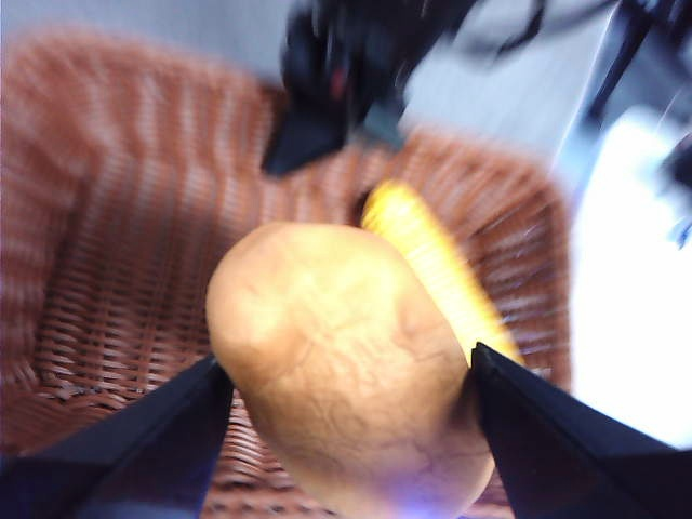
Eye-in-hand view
> am i right that the tan potato @ [346, 356] is further from camera than the surface at [74, 61]
no
> farther from camera: the surface at [39, 205] than the surface at [164, 221]?
no
> The surface at [164, 221] is how far from the tan potato @ [346, 356] (millimeters)? Roughly is fine. Reply in plain English.
Roughly 218 millimeters in a straight line.
> How far off is the surface at [393, 497] from the surface at [39, 205] (millimeters)? Roughly is fine. Reply in plain English.
That's roughly 232 millimeters.
> How far does the surface at [313, 374] lie from the point of view of this shot (millimeters)? Roughly is fine. Reply in plain English.
Close to 104 millimeters.
> How distant is the surface at [313, 374] from the surface at [368, 221] (millimeters)? Roughly is fine. Reply in plain English.
Straight line: 213 millimeters.
